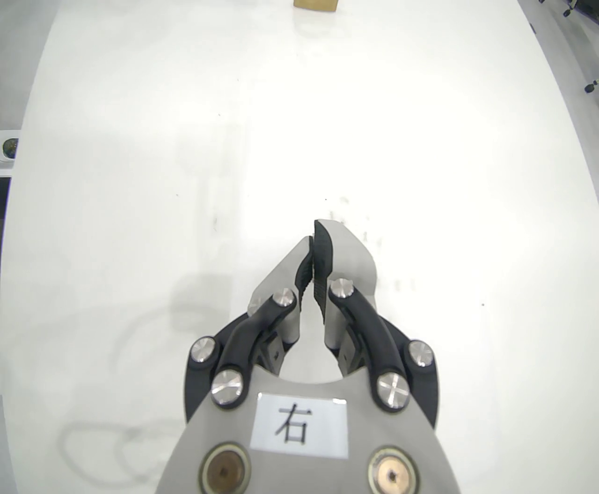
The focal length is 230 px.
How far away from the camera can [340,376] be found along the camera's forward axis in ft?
0.503

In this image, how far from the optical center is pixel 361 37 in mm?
221

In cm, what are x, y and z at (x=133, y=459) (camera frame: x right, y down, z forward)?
(-11.2, 15.0, 12.9)

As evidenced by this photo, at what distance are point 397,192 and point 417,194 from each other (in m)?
0.019

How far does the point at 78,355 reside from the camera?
0.452 ft

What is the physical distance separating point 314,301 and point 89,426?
6.93 inches

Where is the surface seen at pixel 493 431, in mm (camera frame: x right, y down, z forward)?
(151, 158, 158)

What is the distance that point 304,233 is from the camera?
17.1 centimetres

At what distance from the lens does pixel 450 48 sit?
0.776 ft

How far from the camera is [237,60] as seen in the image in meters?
0.197

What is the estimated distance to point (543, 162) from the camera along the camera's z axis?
0.223m

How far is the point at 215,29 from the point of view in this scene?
0.664 ft

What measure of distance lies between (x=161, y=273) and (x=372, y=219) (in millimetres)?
163

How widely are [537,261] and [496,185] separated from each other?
8.0cm

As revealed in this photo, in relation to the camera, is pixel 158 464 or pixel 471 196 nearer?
pixel 158 464

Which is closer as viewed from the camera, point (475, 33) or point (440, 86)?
point (440, 86)

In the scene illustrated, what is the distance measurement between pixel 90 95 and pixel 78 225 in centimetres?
11.5

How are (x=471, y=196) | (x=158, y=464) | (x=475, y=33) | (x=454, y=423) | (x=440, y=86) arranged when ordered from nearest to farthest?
1. (x=158, y=464)
2. (x=454, y=423)
3. (x=471, y=196)
4. (x=440, y=86)
5. (x=475, y=33)

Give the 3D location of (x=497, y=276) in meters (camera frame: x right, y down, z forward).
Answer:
(0.167, 0.037, 0.185)

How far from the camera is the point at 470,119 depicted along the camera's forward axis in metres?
0.218

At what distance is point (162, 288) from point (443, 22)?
399mm

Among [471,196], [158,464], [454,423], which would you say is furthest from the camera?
[471,196]

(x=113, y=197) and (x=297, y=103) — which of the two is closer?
(x=113, y=197)
